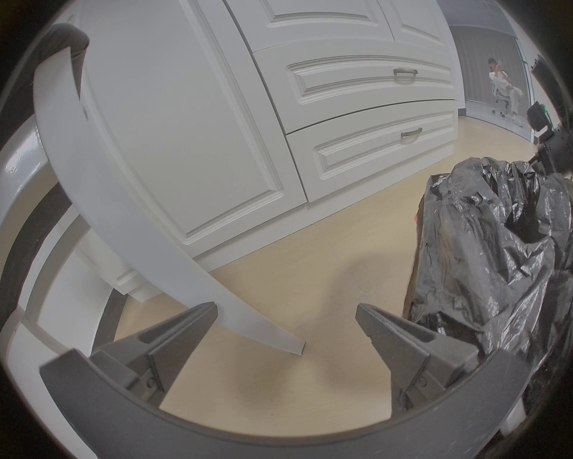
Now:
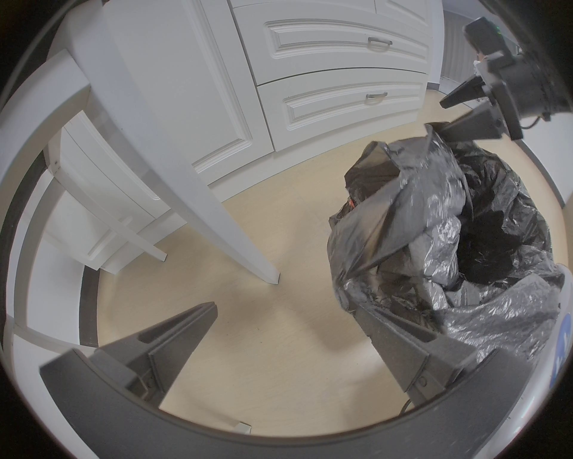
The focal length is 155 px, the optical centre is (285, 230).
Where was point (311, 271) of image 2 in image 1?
[342, 344]
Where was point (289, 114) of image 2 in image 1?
[321, 162]
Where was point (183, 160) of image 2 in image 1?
[167, 244]
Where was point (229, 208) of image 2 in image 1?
[259, 260]
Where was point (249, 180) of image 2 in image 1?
[282, 232]
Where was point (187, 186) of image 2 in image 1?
[174, 276]
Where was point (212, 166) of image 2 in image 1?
[243, 217]
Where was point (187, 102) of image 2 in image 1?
[216, 152]
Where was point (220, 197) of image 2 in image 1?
[251, 248]
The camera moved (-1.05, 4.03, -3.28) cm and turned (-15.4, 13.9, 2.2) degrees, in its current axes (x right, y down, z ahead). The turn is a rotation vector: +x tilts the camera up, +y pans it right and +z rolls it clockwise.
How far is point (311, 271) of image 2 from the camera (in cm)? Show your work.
In image 1: (342, 344)
Lens distortion: too large to triangulate
Depth ≈ 31.0 cm
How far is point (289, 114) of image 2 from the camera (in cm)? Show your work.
In image 1: (321, 162)
Lens distortion: too large to triangulate
Depth ≈ 34.0 cm
